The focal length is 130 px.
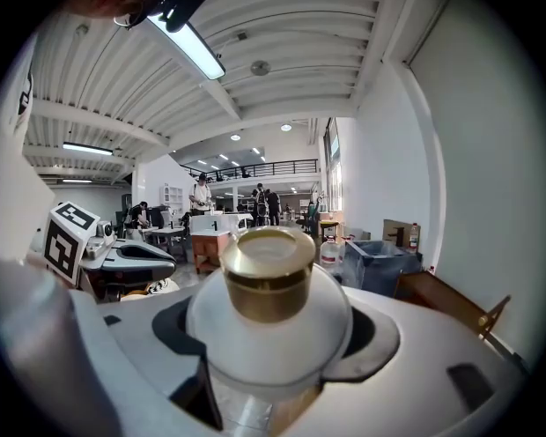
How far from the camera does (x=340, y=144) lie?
9.485 ft

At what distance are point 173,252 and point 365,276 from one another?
3.567 m

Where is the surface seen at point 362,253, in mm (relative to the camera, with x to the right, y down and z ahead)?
(684, 265, 896)

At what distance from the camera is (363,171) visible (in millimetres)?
1893

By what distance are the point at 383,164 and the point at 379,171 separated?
118mm

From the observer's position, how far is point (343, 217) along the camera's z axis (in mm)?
3138

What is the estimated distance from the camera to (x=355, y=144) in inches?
80.07

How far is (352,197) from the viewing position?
2.493 meters

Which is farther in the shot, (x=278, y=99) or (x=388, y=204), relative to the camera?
(x=278, y=99)

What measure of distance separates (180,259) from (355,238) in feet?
11.524

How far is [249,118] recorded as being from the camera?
1.967 metres

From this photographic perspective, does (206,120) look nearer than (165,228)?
Yes

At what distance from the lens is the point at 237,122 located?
6.658ft

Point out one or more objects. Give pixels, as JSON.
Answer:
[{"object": "container", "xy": [269, 325]}, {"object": "gold cap", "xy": [269, 271]}]

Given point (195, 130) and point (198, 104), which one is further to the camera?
point (195, 130)

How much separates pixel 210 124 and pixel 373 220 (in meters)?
3.243

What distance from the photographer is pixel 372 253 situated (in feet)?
3.838

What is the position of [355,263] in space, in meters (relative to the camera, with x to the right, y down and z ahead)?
(0.693, 0.380, 0.990)
